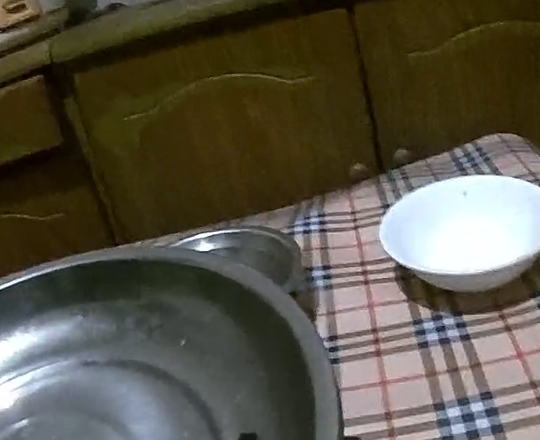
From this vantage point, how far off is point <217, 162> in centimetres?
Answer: Approx. 81.5 cm.
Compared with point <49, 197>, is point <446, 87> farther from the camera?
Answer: Nope.
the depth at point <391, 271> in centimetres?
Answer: Approx. 54.6 cm.
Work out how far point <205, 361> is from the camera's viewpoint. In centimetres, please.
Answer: Approx. 19.2 cm.
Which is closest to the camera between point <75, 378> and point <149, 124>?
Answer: Point <75, 378>.
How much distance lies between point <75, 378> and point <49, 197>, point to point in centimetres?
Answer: Approx. 70.5 cm.
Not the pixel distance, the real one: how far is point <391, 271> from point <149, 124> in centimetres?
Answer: Approx. 40.5 cm.
